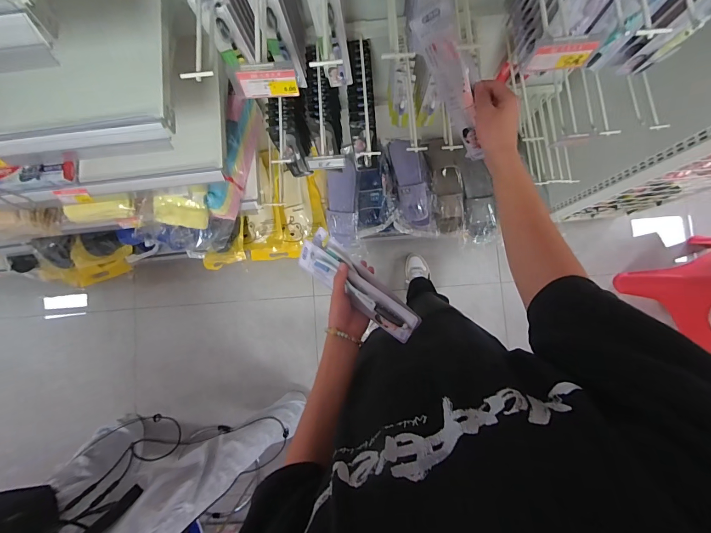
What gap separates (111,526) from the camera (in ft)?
2.259

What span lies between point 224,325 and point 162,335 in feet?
0.904

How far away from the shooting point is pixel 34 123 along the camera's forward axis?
586 mm

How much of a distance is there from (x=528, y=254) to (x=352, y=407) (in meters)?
0.298

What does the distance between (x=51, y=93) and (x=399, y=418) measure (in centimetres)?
75.1

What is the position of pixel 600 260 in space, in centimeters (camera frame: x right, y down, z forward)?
(111.0, -2.8, 154.6)

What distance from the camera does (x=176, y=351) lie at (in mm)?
1534

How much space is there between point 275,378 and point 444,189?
110.1 centimetres

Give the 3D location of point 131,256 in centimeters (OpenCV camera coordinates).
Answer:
(-87.3, -3.8, 132.8)

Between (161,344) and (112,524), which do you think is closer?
(112,524)

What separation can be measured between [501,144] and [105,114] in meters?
0.702

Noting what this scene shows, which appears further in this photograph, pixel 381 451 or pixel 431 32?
pixel 431 32

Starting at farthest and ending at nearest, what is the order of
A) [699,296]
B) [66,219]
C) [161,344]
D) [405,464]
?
[161,344]
[699,296]
[66,219]
[405,464]

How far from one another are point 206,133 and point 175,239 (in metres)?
0.668

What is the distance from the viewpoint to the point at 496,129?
0.454 meters

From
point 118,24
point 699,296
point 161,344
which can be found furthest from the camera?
point 161,344

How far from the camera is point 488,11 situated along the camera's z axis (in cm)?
74.4

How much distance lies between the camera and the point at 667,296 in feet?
4.107

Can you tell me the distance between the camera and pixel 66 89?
58.6cm

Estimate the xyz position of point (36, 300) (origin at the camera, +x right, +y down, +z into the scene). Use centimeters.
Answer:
(-194.5, 20.6, 207.4)

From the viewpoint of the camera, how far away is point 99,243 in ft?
4.161

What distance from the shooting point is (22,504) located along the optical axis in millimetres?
632
